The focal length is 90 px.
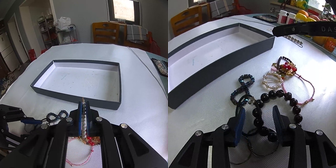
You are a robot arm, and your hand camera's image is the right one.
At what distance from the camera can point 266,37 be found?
0.245 metres

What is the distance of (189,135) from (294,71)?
23.5 centimetres

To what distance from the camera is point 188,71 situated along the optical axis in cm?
18.4

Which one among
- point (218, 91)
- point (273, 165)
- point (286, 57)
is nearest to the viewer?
point (273, 165)

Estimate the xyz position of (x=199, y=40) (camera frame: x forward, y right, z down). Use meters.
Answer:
(0.231, -0.167, -0.136)

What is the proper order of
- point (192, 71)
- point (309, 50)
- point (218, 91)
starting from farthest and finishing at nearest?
point (309, 50)
point (192, 71)
point (218, 91)

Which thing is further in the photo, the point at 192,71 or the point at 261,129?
the point at 192,71

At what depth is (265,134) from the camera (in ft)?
0.355

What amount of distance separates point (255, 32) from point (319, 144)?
0.309 m

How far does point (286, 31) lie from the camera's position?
11.7 centimetres

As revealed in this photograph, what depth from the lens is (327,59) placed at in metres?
0.262

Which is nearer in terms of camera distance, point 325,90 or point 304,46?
point 325,90

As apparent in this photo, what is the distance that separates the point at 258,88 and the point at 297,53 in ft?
0.615

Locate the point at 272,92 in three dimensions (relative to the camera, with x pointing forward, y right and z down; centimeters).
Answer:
(15.0, 3.4, 1.4)

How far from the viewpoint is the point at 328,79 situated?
19.6cm

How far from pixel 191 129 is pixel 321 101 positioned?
250 millimetres

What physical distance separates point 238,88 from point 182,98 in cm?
10.9

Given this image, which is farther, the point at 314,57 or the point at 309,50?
the point at 309,50

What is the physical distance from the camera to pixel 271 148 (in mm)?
104

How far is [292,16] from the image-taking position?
37.2 cm

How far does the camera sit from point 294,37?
338 mm

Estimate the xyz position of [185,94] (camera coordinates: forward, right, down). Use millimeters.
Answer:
(133, -121, 18)

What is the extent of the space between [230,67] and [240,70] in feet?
0.072
